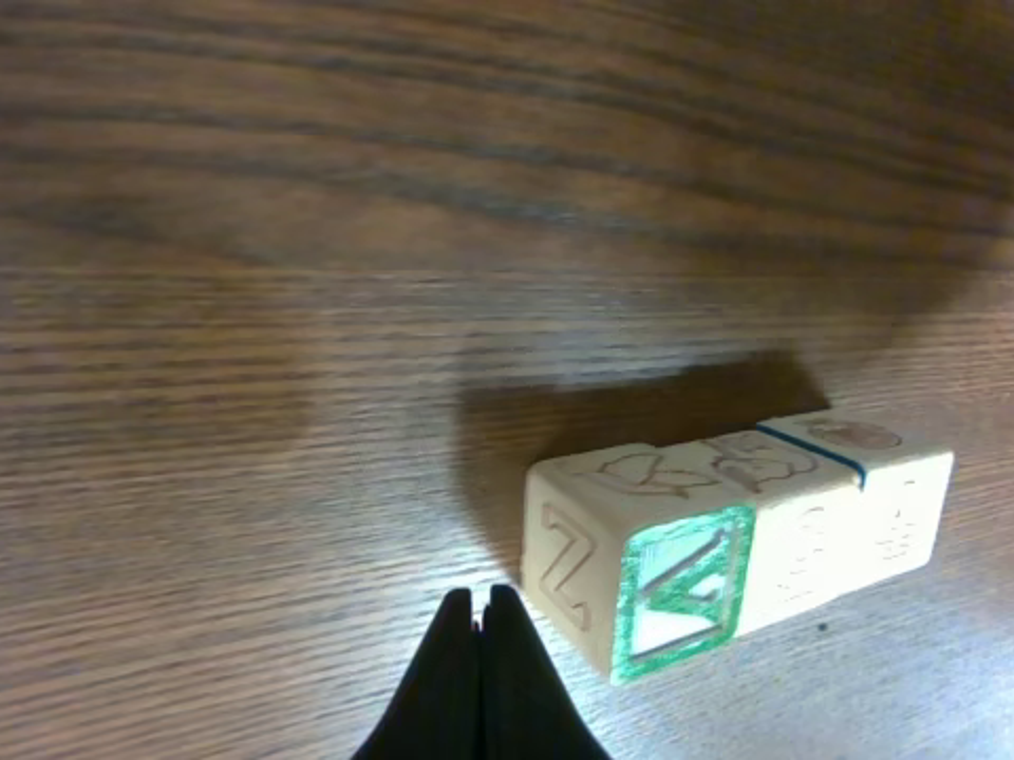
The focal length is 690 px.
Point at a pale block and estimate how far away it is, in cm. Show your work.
Position in the image: (900, 465)
Edges: (841, 412), (920, 564)
Apparent size = √((920 - 841)² + (564 - 412)²) = 171 px
True size ≈ 3.8 cm
Depth = focal length · true size / apparent size = 690 · 3.8 / 171 = 15.3 cm
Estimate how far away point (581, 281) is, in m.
0.13
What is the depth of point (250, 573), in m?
0.12
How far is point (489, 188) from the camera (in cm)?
11.8
